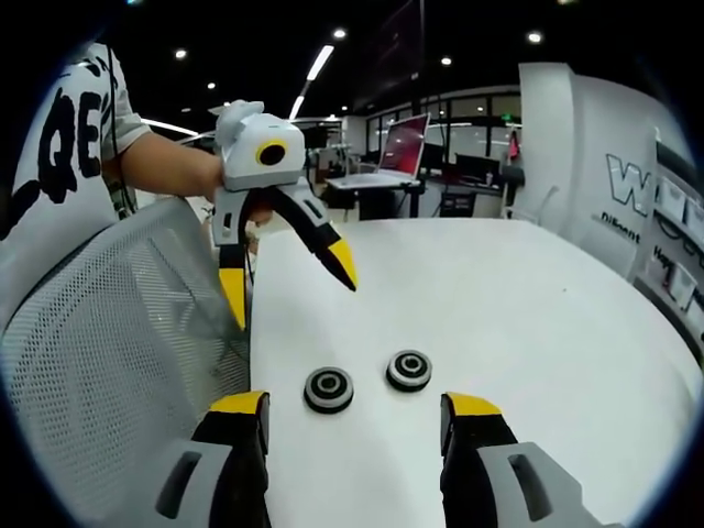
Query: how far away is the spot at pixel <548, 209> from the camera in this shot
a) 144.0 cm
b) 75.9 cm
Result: a) 144.0 cm
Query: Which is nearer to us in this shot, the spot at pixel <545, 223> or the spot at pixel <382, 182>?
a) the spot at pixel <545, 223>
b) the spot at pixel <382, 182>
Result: b) the spot at pixel <382, 182>
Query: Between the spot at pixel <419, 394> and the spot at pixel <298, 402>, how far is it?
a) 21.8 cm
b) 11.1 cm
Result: b) 11.1 cm
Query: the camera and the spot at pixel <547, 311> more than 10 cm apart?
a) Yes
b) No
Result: a) Yes
